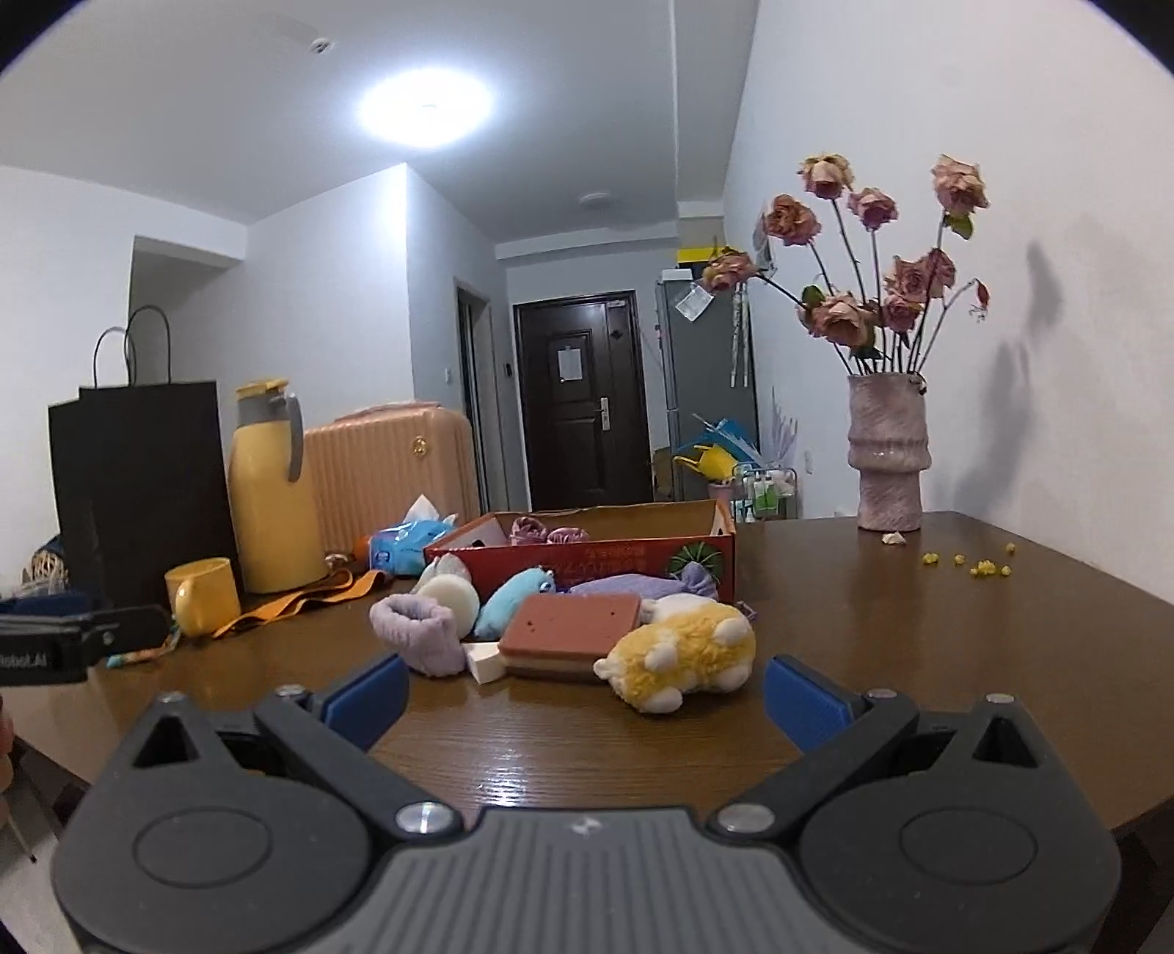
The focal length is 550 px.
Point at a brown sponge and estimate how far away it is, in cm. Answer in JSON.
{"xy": [569, 630], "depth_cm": 39.9}
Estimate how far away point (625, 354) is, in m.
4.80
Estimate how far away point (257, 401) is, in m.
0.66
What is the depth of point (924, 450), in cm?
69.0
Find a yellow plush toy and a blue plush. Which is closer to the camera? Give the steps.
Yellow plush toy: at (678, 652), depth ≈ 33.1 cm
Blue plush: at (513, 597), depth ≈ 47.2 cm
Compare the depths: 33.1 < 47.2
Closer: yellow plush toy
